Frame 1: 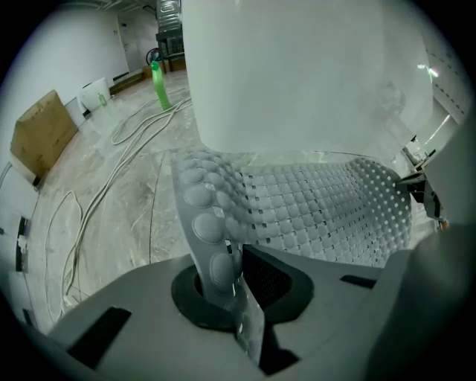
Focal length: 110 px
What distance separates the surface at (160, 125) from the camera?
348mm
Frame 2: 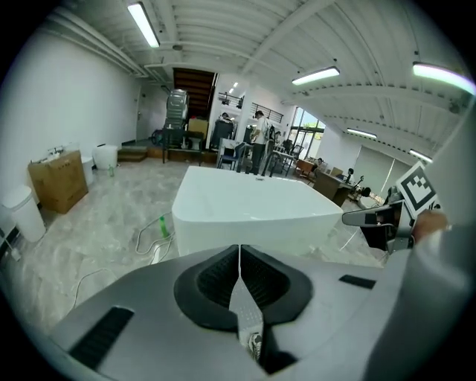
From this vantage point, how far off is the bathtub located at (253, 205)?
646mm
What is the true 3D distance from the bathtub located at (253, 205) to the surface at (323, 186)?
1882mm
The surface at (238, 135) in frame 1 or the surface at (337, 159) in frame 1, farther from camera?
the surface at (337, 159) in frame 1
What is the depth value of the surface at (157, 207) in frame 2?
1174mm
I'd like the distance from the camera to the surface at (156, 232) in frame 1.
179mm
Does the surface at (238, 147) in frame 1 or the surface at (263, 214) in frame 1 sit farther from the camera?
the surface at (238, 147) in frame 1
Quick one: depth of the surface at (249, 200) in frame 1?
218mm
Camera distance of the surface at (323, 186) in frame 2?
1792mm
